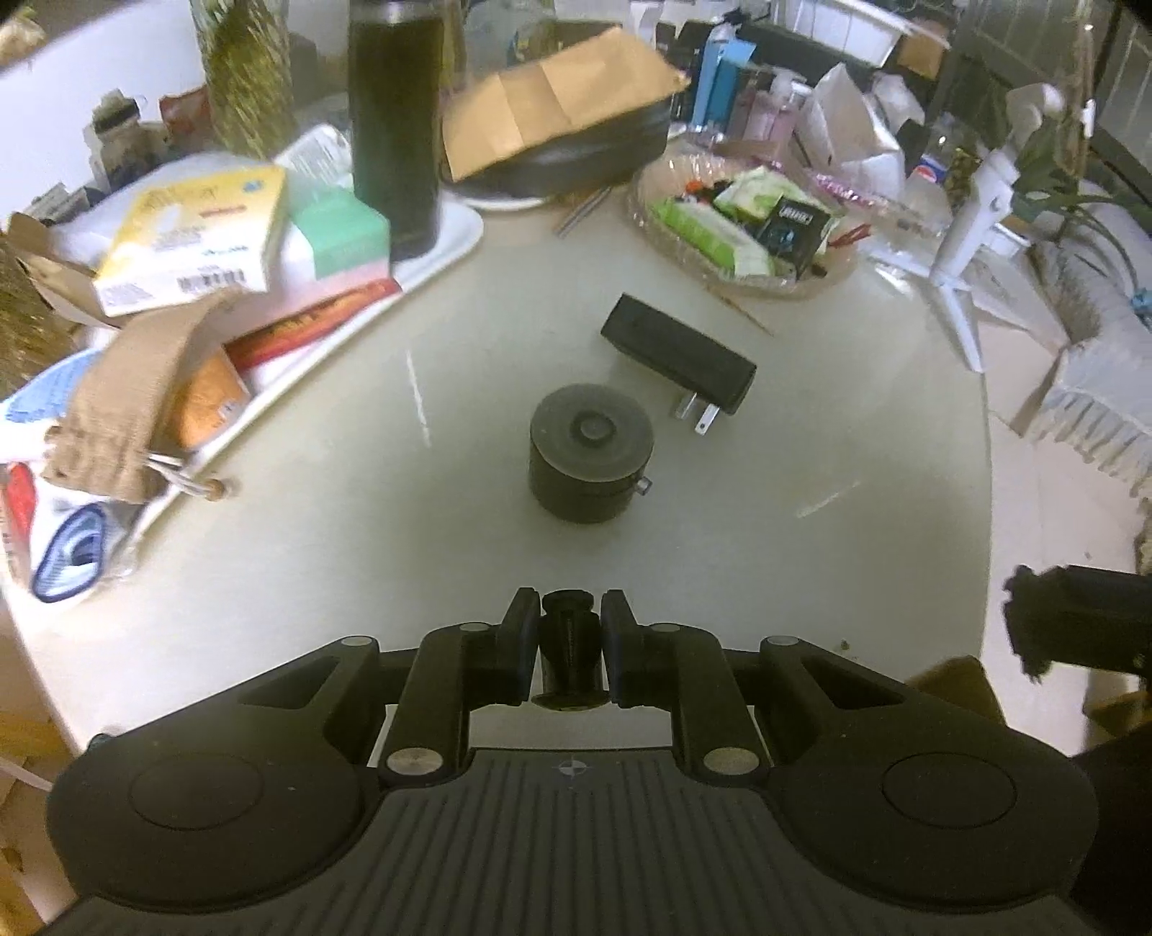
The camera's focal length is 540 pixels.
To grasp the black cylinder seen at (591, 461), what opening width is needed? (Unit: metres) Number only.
0.056
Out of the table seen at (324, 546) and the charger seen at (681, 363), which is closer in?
table
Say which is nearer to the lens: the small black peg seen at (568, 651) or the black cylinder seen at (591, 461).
small black peg
